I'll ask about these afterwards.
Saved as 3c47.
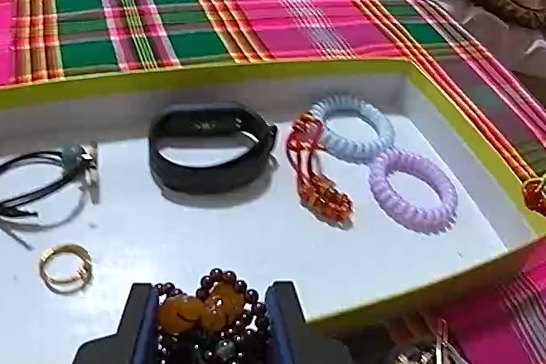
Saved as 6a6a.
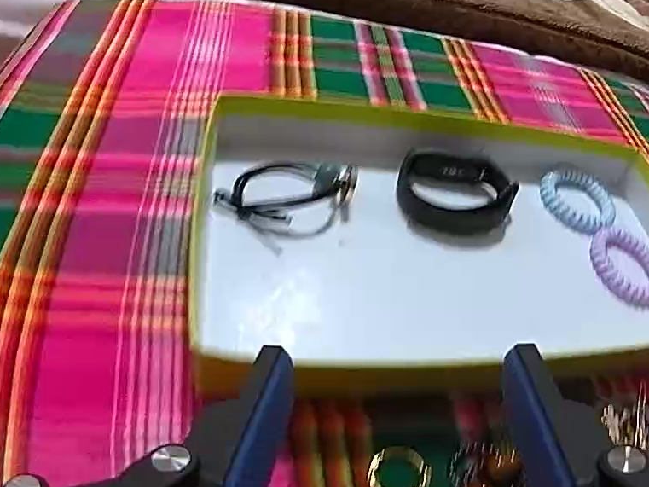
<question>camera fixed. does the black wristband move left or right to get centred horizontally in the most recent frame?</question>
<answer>left</answer>
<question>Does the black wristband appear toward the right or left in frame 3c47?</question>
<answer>left</answer>
